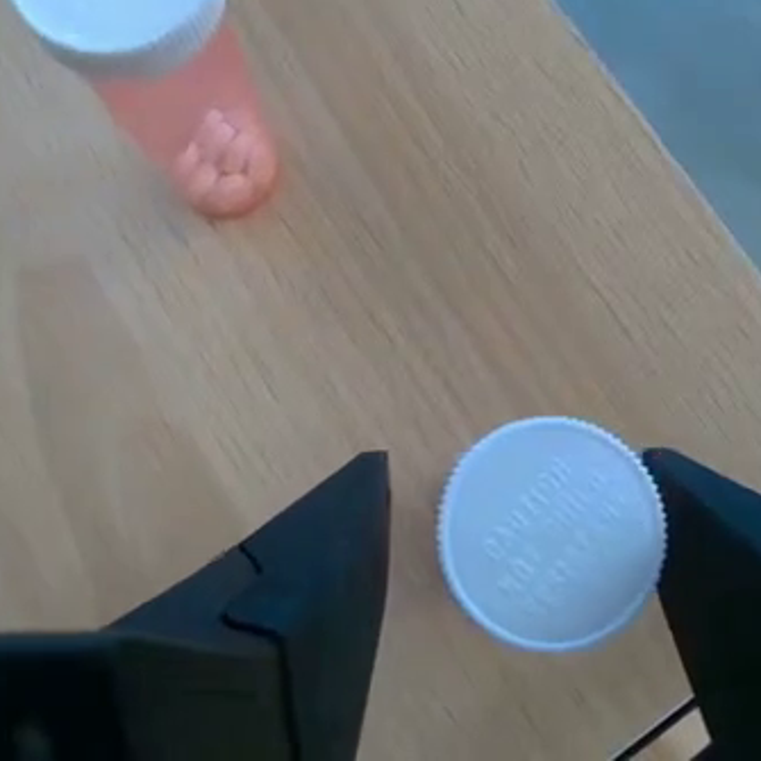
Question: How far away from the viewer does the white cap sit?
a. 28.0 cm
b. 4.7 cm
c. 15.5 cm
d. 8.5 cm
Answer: d. 8.5 cm

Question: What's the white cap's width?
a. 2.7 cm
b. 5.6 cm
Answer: a. 2.7 cm

